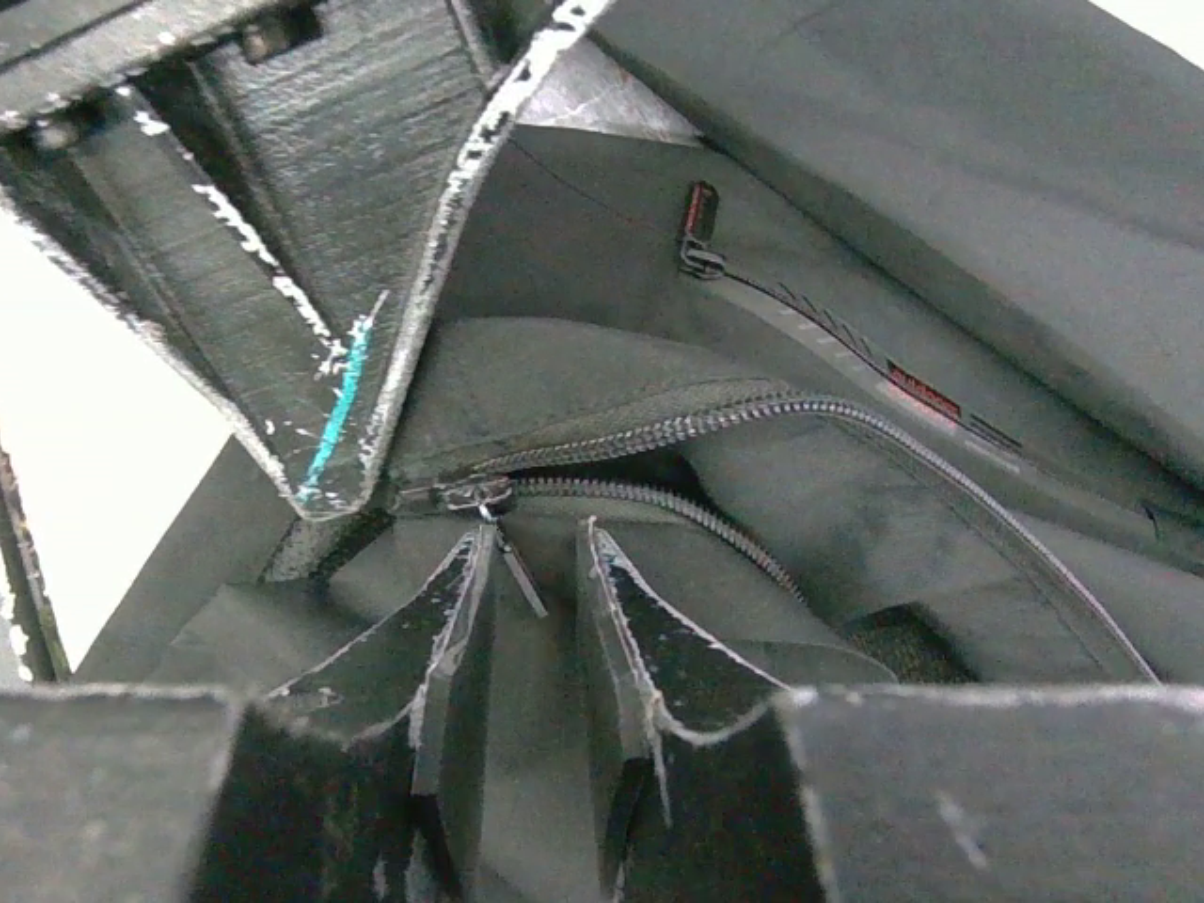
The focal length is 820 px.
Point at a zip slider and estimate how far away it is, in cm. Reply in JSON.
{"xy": [700, 262], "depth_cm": 23.8}
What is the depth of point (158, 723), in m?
0.034
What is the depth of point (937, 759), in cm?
3.3
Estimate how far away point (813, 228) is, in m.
0.247
